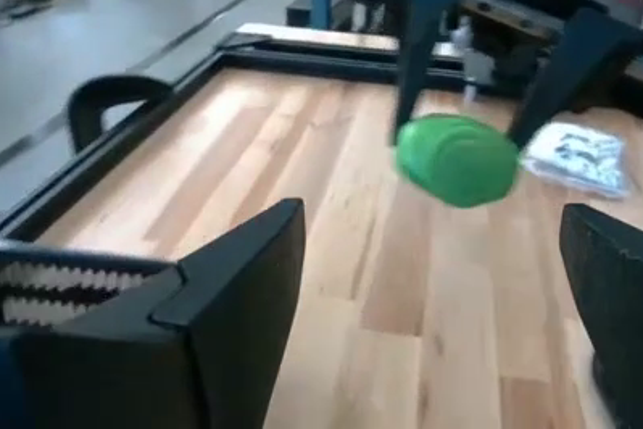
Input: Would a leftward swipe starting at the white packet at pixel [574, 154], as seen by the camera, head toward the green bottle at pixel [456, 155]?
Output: Yes.
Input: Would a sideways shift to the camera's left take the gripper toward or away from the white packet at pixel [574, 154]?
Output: Away from.
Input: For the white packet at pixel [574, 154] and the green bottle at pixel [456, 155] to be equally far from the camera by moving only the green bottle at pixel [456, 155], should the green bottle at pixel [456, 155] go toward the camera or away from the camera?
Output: Away from the camera.
